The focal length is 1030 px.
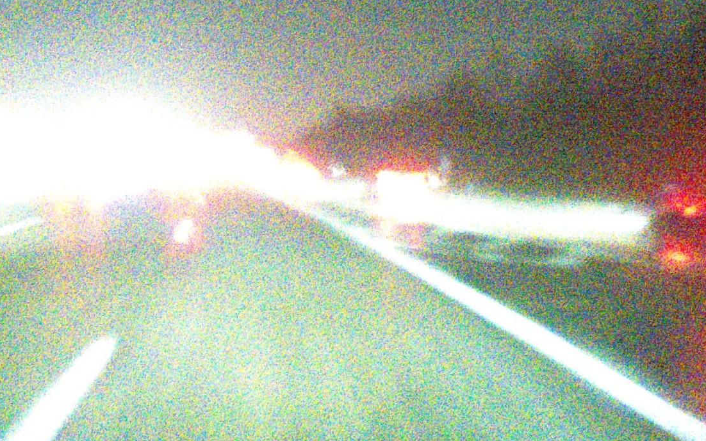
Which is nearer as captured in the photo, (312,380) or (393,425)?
(393,425)

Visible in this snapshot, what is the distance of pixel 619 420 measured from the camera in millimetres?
6480

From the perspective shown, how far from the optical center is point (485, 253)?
1915cm

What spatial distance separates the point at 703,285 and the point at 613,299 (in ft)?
7.86

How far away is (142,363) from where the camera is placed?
309 inches

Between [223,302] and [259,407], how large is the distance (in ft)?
16.0

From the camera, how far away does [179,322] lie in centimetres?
979

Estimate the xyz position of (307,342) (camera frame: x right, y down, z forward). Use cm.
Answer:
(-39, 100, 895)

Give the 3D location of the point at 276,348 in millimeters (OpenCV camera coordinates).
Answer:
(-649, 1023, 8742)

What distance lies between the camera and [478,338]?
931 cm

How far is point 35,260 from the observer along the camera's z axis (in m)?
15.4

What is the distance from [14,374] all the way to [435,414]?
3038 mm

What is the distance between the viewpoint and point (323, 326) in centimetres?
989

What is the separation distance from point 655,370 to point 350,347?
99.6 inches

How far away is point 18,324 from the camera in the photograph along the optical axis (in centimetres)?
970

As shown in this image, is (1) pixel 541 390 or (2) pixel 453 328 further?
(2) pixel 453 328

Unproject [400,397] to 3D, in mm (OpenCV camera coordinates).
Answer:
(305, 1110, 6902)

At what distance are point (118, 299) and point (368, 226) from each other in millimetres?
14156

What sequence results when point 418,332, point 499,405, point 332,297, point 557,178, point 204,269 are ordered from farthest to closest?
point 557,178, point 204,269, point 332,297, point 418,332, point 499,405

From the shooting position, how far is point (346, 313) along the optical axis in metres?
10.6

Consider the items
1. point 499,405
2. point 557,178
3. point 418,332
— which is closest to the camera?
point 499,405

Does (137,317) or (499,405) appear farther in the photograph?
(137,317)

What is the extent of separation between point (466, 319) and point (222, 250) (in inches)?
318
